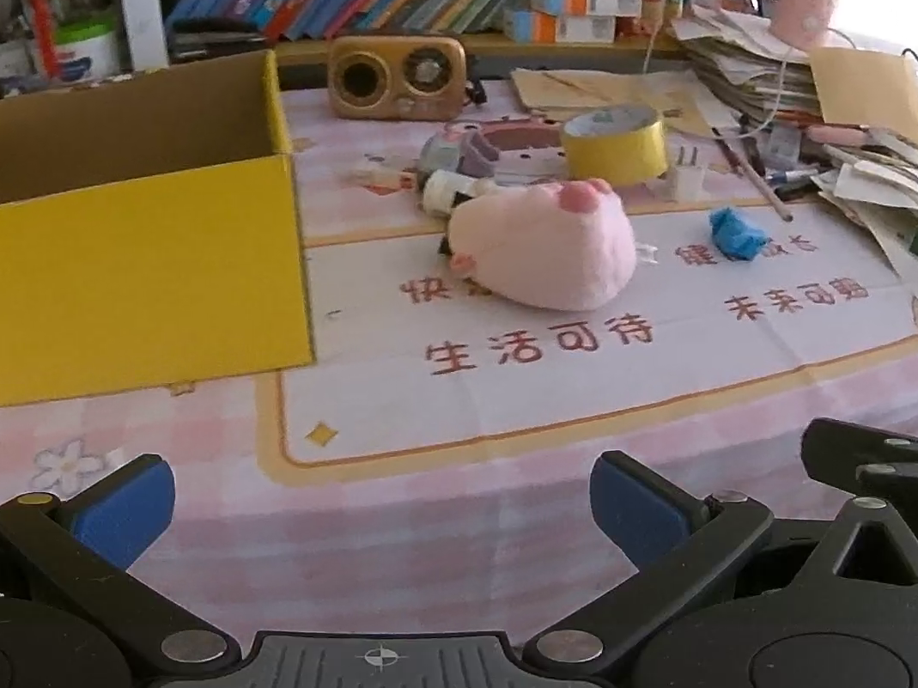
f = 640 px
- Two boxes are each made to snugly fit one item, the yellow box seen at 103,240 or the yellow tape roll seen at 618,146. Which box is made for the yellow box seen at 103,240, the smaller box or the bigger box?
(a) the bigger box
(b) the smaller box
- (a) the bigger box
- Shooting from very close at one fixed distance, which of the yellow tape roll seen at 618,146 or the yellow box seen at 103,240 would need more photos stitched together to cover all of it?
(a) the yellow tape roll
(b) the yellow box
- (b) the yellow box
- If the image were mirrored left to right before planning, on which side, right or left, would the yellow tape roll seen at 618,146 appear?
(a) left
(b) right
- (a) left
